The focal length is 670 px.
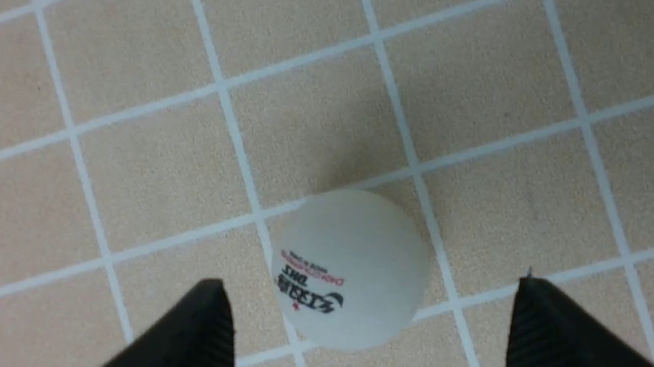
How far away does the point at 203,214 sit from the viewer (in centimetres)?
20.0

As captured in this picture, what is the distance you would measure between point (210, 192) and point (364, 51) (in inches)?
2.40

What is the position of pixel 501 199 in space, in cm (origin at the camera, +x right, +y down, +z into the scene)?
(4.9, 0.4, 18.7)

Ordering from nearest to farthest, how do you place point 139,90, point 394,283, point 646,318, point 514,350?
point 514,350 → point 394,283 → point 646,318 → point 139,90

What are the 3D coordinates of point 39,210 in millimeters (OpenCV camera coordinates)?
(-86, 8, 208)

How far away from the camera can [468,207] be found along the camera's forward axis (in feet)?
0.619

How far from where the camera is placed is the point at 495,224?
188 mm

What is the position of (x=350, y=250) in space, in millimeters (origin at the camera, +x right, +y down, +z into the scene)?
(6, 16, 157)

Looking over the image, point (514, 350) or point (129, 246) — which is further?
point (129, 246)

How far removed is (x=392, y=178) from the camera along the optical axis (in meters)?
0.192

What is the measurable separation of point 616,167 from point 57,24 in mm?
168

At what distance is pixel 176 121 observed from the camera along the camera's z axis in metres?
0.201

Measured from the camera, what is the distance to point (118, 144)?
8.01 inches

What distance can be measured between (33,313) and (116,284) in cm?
2.7

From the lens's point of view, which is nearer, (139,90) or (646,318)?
(646,318)

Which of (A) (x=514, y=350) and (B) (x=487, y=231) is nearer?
(A) (x=514, y=350)

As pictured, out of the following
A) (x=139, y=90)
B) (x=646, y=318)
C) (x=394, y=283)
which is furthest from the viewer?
(x=139, y=90)

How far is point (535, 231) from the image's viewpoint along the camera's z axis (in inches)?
7.33

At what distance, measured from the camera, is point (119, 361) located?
89 millimetres

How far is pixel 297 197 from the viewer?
0.196 metres

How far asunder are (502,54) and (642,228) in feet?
0.201

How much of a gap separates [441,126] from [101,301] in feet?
0.371
